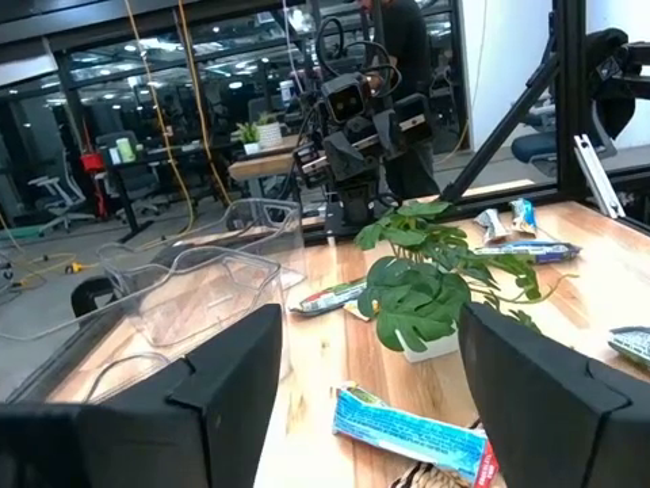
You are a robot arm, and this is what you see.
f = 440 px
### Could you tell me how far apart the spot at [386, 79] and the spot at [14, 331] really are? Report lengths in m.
3.275

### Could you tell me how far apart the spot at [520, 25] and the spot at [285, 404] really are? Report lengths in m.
4.096

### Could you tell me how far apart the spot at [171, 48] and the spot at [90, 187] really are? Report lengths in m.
1.769

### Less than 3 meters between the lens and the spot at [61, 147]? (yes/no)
No

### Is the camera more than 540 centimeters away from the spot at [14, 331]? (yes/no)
No

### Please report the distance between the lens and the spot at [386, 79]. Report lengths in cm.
60.1

